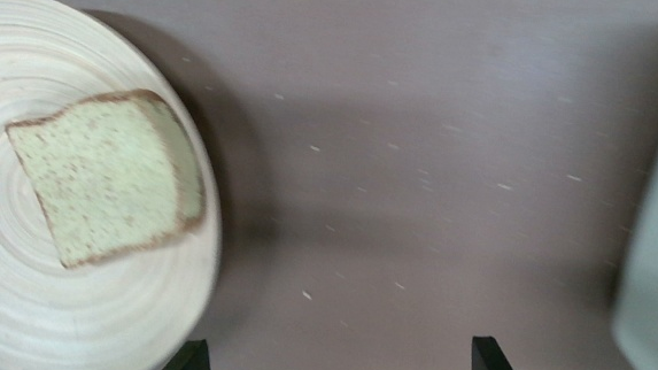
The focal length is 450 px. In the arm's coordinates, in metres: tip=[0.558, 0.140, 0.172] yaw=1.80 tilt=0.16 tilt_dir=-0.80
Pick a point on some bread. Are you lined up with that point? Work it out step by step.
Bread: pixel (110, 166)
Where the gripper would land: (384, 220)
Error right in the image ≈ -0.190 m
Error up in the image ≈ 0.043 m
Image right, in the arm's axes = (cos(yaw), sin(yaw)) = (cos(1.80), sin(1.80)) = (-0.227, 0.974)
Image up, in the arm's axes = (-sin(yaw), cos(yaw)) = (-0.974, -0.227)
Move = error right * image right + error up * image up = -0.190 * (-0.227, 0.974) + 0.043 * (-0.974, -0.227) = (0.001, -0.195) m
New position = tip + move = (0.558, 0.140) + (0.001, -0.195) = (0.559, -0.055) m
Length of the move = sqrt(0.001^2 + (-0.195)^2) = 0.195 m
Lined up (within 0.02 m)? 0.195 >= 0.02, so no
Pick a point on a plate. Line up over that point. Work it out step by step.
Plate: pixel (85, 329)
Where the gripper would land: (384, 220)
Error right in the image ≈ -0.250 m
Error up in the image ≈ -0.099 m
Image right, in the arm's axes = (cos(yaw), sin(yaw)) = (cos(1.80), sin(1.80)) = (-0.227, 0.974)
Image up, in the arm's axes = (-sin(yaw), cos(yaw)) = (-0.974, -0.227)
Move = error right * image right + error up * image up = -0.250 * (-0.227, 0.974) + (-0.099) * (-0.974, -0.227) = (0.153, -0.221) m
New position = tip + move = (0.558, 0.140) + (0.153, -0.221) = (0.711, -0.081) m
Length of the move = sqrt(0.153^2 + (-0.221)^2) = 0.269 m
Already lined up (within 0.02 m)? 0.269 >= 0.02, so no
